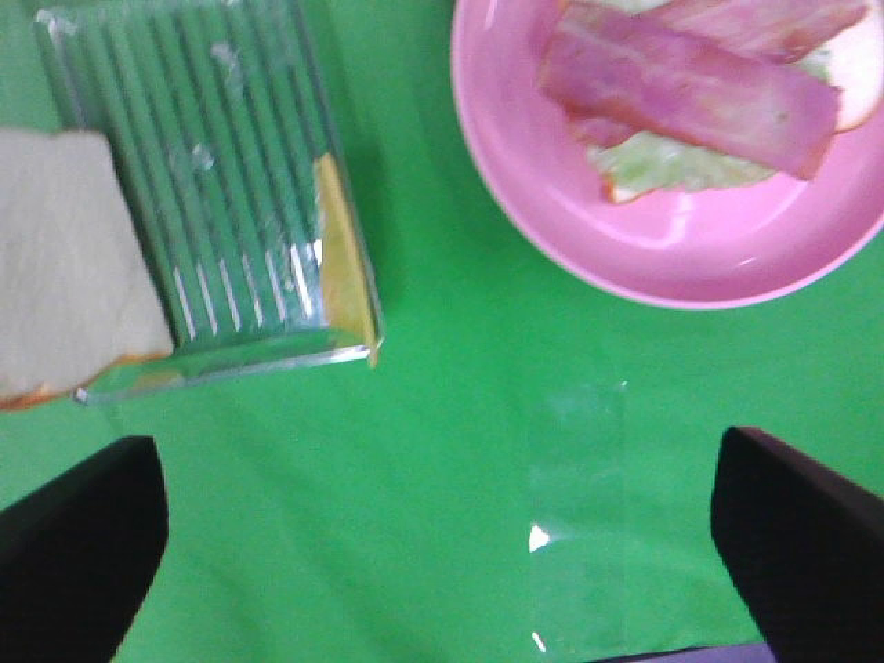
To group a napkin with the plate at 728,247, which side of the photo, right or left, should it be placed on? -> right
To drag the plate at 728,247 away from the centre of the photo, which way should it be pulled, left or right? -> right
